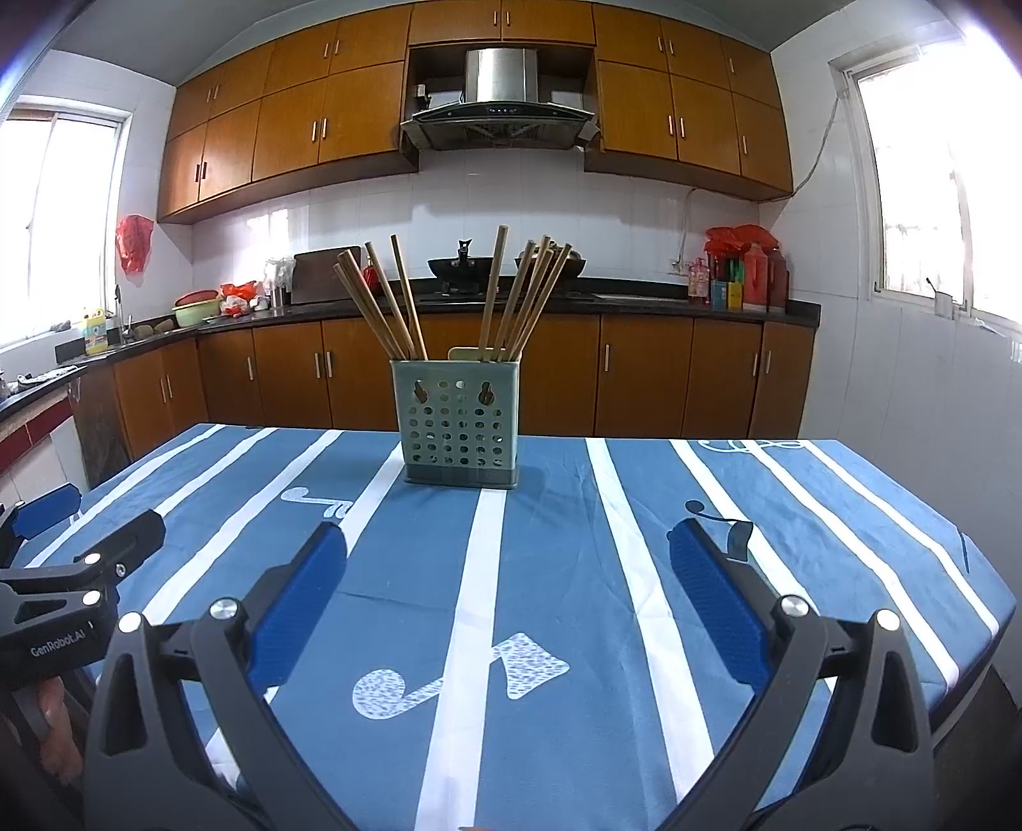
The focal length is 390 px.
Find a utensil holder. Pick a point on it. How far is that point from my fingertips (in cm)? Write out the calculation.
Where the fingertips would meet: at (512, 524), depth ≈ 12.9 cm
Utensil holder: at (455, 405), depth ≈ 40.0 cm
Forward = object depth - fingertip depth = 40.0 - 12.9 = 27.1 cm
Right of the fingertips ≈ -5.6 cm
Down from the fingertips ≈ -4.8 cm
Distance = √(forward² + right² + down²) = √(27.1² + (-5.6)² + (-4.8)²) = 28.1 cm
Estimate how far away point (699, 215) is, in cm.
183.9
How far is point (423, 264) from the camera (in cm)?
192.5
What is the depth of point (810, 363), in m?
1.548
